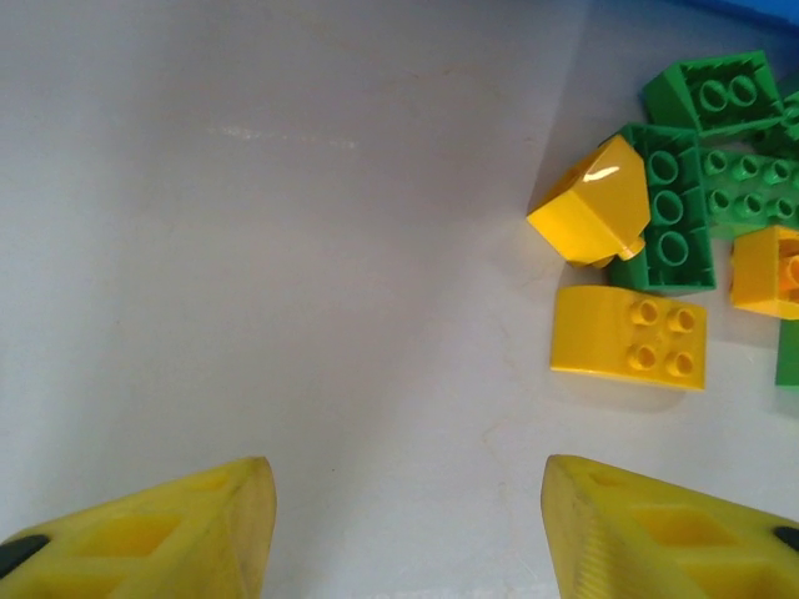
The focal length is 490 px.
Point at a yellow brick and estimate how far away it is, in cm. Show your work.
Pixel: (631, 338)
Edge pixels: (553, 324), (705, 346)
Size in pixels = √((705 − 553)² + (346 − 324)²) = 154 px
Actual size ≈ 5.7 cm
Depth = focal length × actual size / size in pixels = 490 × 5.7 / 154 = 18.1 cm
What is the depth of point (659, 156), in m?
0.187
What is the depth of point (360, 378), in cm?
16.7
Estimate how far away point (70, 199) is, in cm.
15.4
